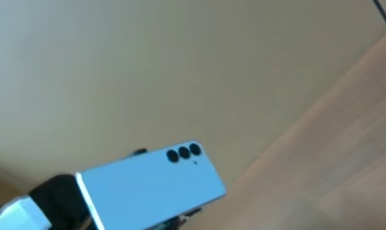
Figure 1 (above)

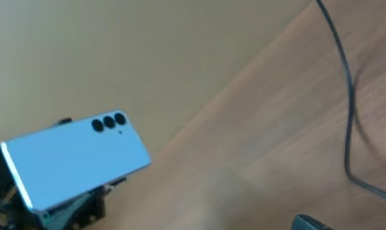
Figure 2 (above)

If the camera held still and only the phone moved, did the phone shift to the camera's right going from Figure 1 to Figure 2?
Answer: No.
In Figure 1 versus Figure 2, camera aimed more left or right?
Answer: Left.
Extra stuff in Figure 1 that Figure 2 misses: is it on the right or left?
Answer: Left.
